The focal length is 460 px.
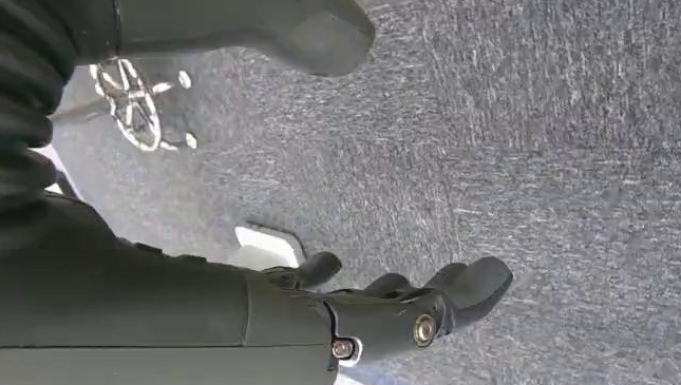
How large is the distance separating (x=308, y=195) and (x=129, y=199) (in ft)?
3.967

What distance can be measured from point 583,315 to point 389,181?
1.466 ft

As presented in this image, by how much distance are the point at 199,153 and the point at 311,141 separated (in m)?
0.535

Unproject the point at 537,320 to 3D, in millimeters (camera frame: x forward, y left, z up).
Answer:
(846, -385, -249)

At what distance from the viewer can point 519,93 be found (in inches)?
26.17

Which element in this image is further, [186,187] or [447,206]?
[186,187]

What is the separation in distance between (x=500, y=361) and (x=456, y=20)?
72.5cm

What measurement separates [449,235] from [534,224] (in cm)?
18.7

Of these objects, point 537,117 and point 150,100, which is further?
point 150,100

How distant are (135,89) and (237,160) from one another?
42.4 cm

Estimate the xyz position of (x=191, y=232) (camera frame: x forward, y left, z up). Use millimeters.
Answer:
(1765, 553, -154)

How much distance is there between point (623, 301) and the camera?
0.702m

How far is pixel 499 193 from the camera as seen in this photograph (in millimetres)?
770

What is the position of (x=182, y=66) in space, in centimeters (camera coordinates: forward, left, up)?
(126.8, 41.4, 33.0)

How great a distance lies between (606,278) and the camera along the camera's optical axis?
706mm

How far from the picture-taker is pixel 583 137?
2.066 ft

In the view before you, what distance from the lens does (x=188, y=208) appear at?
1.675 metres

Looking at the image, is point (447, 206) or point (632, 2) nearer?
point (632, 2)

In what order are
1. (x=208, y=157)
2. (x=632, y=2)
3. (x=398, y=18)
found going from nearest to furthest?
(x=632, y=2) < (x=398, y=18) < (x=208, y=157)

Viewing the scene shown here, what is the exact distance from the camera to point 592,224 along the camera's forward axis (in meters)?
0.680

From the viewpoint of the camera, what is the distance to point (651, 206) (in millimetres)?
607

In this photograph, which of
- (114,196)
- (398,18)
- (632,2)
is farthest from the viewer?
(114,196)

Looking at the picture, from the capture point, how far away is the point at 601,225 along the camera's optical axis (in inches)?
26.44
